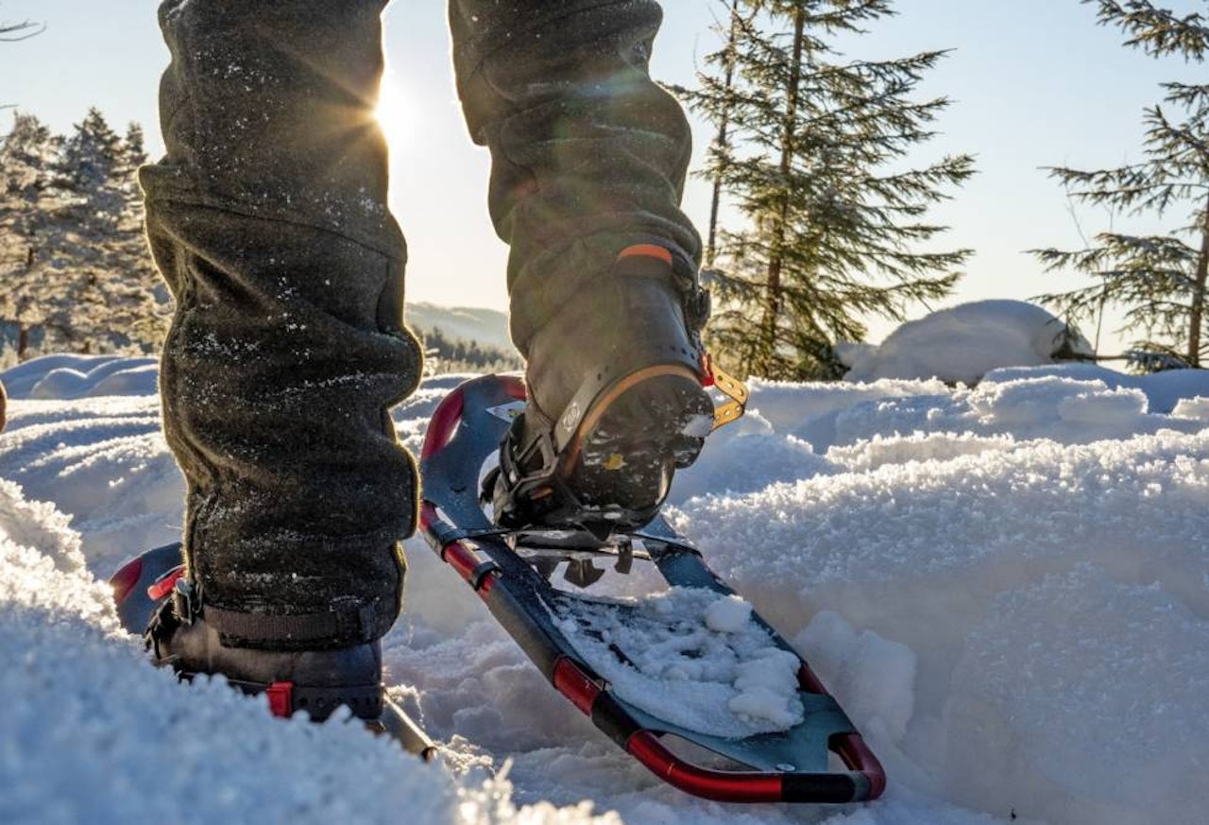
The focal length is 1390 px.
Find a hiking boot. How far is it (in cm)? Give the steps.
Pixel: (605, 405)
Opposite edges: (555, 526), (669, 253)
Span in the image = √((669 − 555)² + (526 − 253)²) = 296 px
Actual span ≈ 22.7 cm
Distance = focal length × actual span ÷ span in the image = 1390 × 22.7 ÷ 296 = 106.6 cm
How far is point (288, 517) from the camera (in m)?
0.846
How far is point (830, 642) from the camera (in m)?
1.087
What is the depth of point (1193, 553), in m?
1.029
